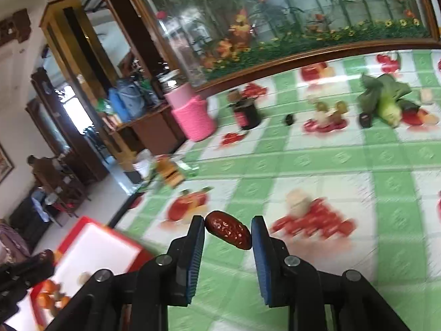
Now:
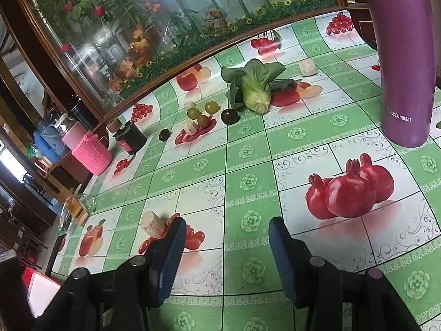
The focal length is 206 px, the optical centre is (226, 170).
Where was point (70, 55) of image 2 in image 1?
[164, 23]
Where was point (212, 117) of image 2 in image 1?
[342, 116]
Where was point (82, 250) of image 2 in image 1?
[173, 213]
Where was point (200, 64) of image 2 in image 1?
[326, 63]
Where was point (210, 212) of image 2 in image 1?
[359, 203]
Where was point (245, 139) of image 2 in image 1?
[383, 145]
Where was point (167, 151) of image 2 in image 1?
[295, 136]
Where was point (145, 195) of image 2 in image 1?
[273, 173]
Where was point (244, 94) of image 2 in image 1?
[380, 104]
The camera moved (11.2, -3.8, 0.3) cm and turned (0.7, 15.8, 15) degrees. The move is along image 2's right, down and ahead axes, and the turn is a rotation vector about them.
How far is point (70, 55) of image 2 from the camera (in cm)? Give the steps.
In image 1: (164, 23)
Lens distortion: too large to triangulate
Estimated depth ≈ 95.5 cm
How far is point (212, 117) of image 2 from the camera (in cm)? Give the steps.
In image 1: (342, 116)
Lens distortion: too large to triangulate
Estimated depth ≈ 37.2 cm
